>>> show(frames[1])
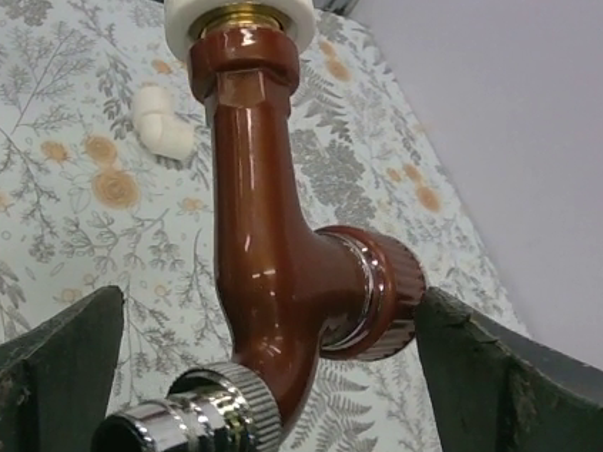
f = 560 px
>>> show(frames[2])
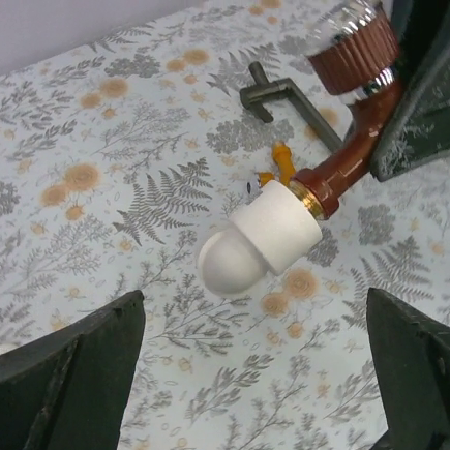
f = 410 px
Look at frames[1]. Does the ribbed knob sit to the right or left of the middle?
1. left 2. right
2.
